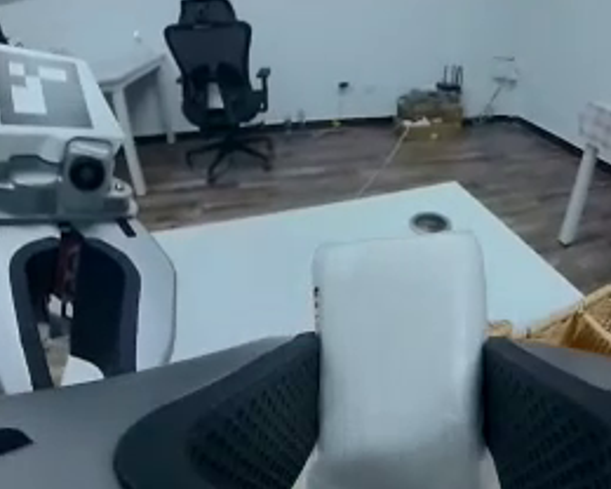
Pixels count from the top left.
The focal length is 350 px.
What's the depth to the spot at pixel column 247, row 386?
1) 77 millimeters
2) 138 millimeters
Answer: 1
From this vantage point, how far off is the pack seen at column 403, row 382?
1) 88 millimeters
2) 44 millimeters
Answer: 1
Find the distance between the spot at pixel column 257, row 201 and the camera.
1) 2031 millimeters
2) 1084 millimeters
Answer: 1
Tell which is farther away: the spot at pixel column 438, row 384 or the spot at pixel column 541, row 137.
1) the spot at pixel column 541, row 137
2) the spot at pixel column 438, row 384
Answer: 1
Compute the norm of the vector from the spot at pixel column 541, row 137 to the pack seen at column 403, row 382.
1) 3229 millimeters
2) 1511 millimeters
Answer: 1
